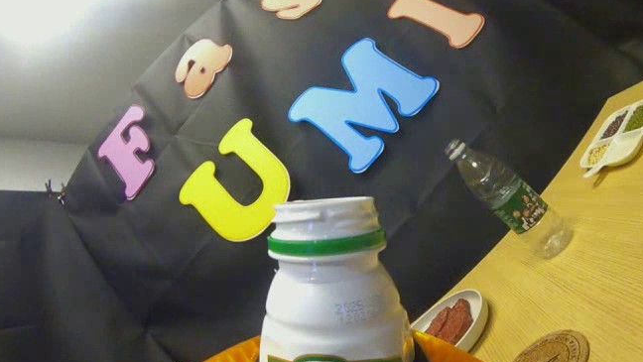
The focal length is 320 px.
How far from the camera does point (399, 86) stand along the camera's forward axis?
0.823m

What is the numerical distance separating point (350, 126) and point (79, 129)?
4.516ft

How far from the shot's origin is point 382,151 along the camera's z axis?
806mm

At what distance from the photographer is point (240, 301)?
0.827 m

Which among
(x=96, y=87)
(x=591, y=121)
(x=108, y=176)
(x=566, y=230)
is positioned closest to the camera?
(x=566, y=230)

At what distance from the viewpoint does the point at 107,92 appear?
4.063ft

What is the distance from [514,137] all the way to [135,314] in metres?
1.323

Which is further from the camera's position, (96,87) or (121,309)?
(96,87)

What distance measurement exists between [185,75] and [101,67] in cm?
73.1

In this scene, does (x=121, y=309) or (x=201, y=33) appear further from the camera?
(x=201, y=33)

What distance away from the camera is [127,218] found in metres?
0.964

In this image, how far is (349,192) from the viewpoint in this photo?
2.655 ft

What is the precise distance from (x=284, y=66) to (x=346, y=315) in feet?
3.132

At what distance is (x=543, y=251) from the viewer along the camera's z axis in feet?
1.223

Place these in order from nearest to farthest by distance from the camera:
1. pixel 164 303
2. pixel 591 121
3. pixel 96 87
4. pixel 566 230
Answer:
pixel 566 230
pixel 591 121
pixel 164 303
pixel 96 87

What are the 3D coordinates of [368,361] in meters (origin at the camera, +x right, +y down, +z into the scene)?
(0.013, 0.061, 0.081)

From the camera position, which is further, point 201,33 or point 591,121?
point 201,33

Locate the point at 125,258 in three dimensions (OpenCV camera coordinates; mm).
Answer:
(-677, 284, 937)

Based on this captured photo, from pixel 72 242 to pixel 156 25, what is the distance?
1119 millimetres

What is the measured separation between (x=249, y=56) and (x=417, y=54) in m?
0.519

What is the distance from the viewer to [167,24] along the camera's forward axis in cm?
116.9

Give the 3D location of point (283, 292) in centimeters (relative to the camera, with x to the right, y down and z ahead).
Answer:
(-1.2, 3.8, 9.3)

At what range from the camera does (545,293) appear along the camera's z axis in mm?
319
